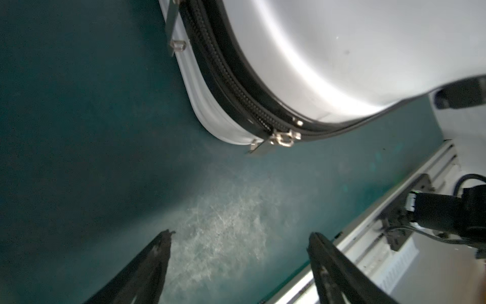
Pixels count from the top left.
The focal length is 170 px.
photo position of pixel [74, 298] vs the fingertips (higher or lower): Lower
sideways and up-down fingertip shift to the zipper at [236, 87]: Left 0 cm, up 8 cm
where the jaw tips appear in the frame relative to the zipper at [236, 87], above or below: Below
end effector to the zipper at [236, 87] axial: 3 cm
